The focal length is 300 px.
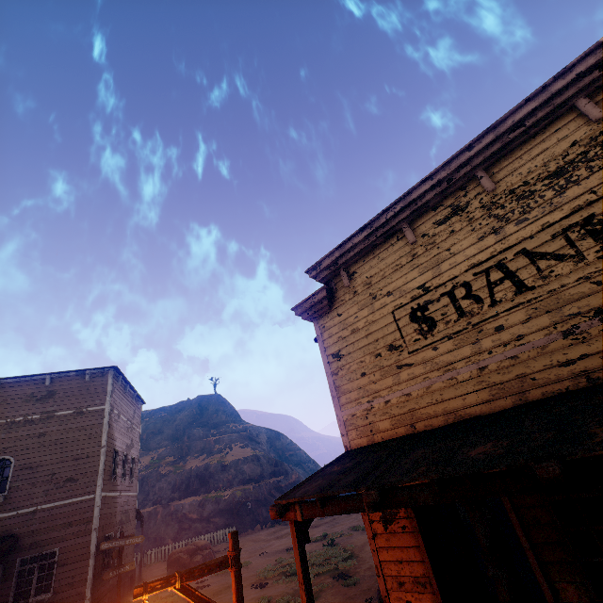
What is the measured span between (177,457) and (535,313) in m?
47.3

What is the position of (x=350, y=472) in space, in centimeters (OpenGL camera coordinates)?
(80, -276, -486)

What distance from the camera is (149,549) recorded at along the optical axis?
23.8m

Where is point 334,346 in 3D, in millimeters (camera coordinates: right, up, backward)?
(837, -1152, -7762)

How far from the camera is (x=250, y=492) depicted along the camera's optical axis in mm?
31297

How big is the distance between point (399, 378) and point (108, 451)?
53.4ft

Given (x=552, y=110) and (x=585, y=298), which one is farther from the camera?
(x=552, y=110)

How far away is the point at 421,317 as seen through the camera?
20.6 ft

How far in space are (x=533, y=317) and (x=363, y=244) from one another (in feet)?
12.5

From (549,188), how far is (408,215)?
247cm

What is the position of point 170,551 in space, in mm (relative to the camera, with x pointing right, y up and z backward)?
(-10510, -20003, -24109)

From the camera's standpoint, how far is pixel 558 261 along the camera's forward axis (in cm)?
485

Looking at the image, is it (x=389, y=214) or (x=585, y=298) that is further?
(x=389, y=214)

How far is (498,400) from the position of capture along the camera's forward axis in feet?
16.5

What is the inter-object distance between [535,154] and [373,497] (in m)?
6.27

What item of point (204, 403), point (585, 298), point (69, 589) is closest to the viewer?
point (585, 298)

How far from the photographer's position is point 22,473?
1371 cm

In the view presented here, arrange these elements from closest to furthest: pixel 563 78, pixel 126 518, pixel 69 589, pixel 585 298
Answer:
pixel 585 298 → pixel 563 78 → pixel 69 589 → pixel 126 518

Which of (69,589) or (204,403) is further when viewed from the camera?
(204,403)

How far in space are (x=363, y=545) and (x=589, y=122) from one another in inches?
774

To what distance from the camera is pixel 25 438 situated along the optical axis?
567 inches

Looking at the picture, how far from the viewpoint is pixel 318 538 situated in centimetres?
1959

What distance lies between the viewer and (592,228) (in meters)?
4.64
